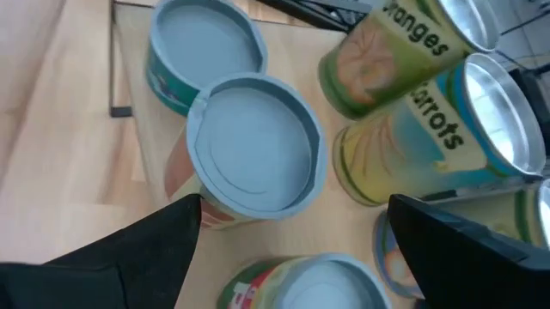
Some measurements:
Query: Give the two-axis move, ignoring depth, that centers the gripper on the veg can at <417, 35>. Answer in mm.
Result: The offset is 74mm right and 65mm up.
Query: how far sideways is the short blue-grey-topped can at <207, 45> from the tool tip
Answer in mm.
Result: 45mm left or so.
Query: From the camera's perspective on the wrist, up or down to point at the short blue-grey-topped can at <207, 45>?
Result: Camera frame says up.
Query: What distance along the pointing axis separates the jaws from the short blue-grey-topped can at <207, 45>? Answer in mm.
Result: 64mm from the fingertips.
